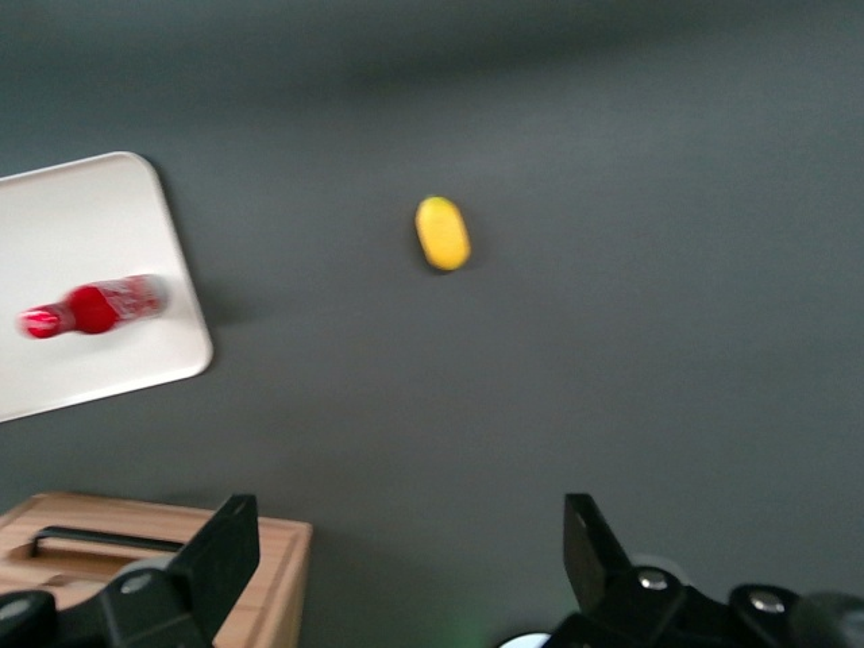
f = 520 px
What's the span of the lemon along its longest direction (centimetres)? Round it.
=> Measured end to end, the lemon is approximately 9 centimetres.
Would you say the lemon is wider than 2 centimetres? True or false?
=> true
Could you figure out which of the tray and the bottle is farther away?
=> Of the two, the tray and the bottle, the farther is the tray.
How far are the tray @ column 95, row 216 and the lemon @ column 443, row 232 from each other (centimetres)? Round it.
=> The actual distance between the tray and the lemon is close to 40 centimetres.
